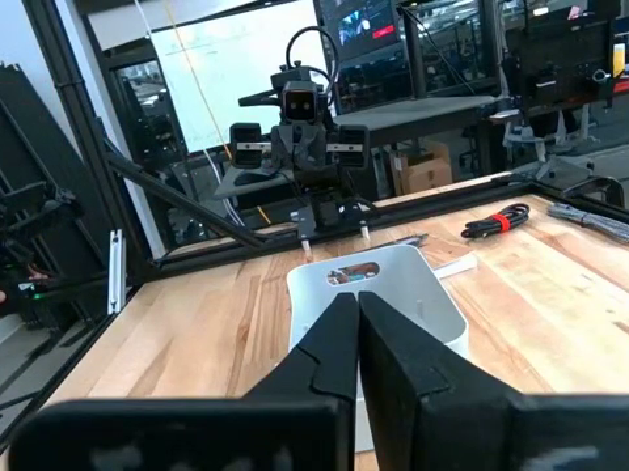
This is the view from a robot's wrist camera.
What's the camera's distance to the spot at 15,386?
Options: 1.48 m | 2.14 m
2.14 m
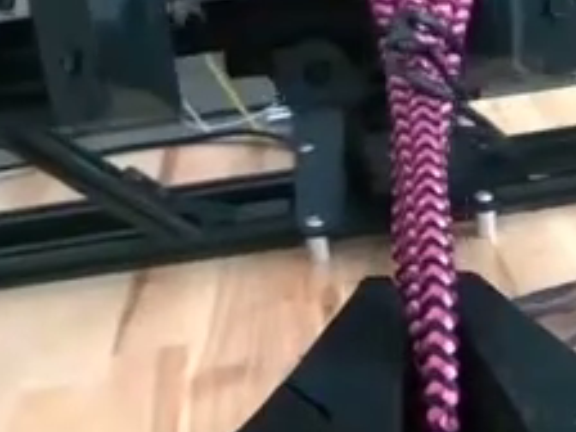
What's the camera's distance to the spot at 369,358?
Options: 0.01 m | 0.04 m | 0.02 m | 0.08 m
0.08 m
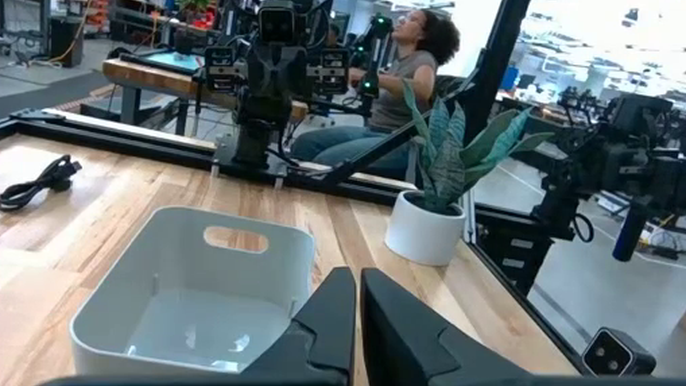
What's the camera's distance to the spot at 33,139?
Options: 0.66 m | 0.37 m
0.66 m
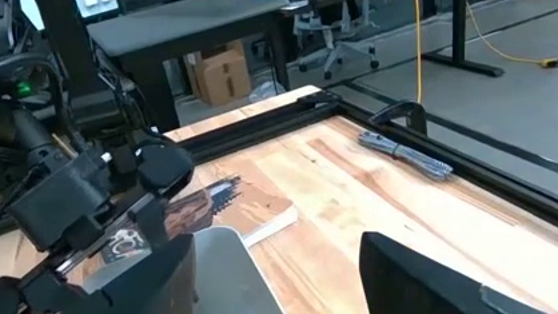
What's the camera's distance to the spot at 535,80?
Options: 2.90 m | 14.53 m | 4.97 m | 8.50 m
2.90 m
